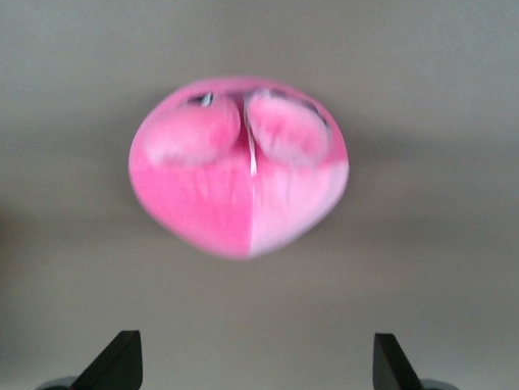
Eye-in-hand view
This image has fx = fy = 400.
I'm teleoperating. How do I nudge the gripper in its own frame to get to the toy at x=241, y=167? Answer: 1.9 cm left; 6.9 cm up; 10.4 cm forward
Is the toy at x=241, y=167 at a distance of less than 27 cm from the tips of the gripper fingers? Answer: Yep
